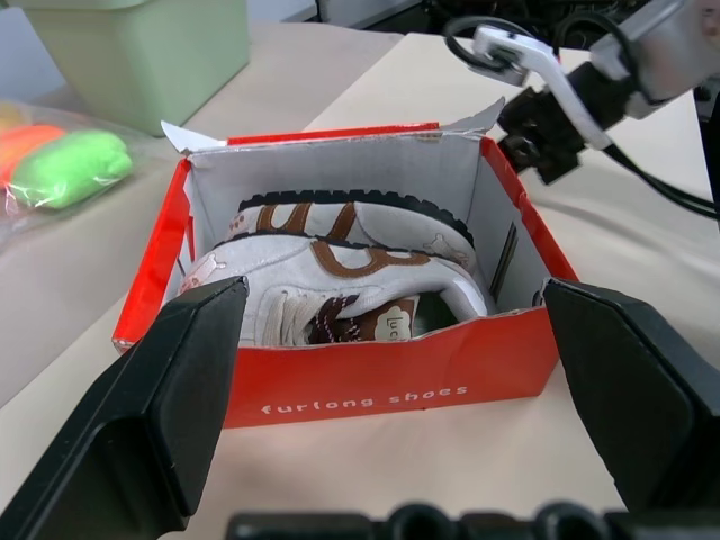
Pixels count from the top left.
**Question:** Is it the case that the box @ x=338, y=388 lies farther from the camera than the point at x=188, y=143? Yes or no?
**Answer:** No.

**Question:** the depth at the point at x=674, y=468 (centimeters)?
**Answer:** 6.2 cm from the camera.

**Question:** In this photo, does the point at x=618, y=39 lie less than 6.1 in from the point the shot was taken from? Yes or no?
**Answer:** No.

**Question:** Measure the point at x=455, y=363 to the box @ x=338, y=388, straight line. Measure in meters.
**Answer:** Roughly 0.054 m.

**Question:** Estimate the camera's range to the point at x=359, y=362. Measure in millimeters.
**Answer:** 189 mm or so.

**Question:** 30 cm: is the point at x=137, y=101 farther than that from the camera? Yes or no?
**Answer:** Yes.

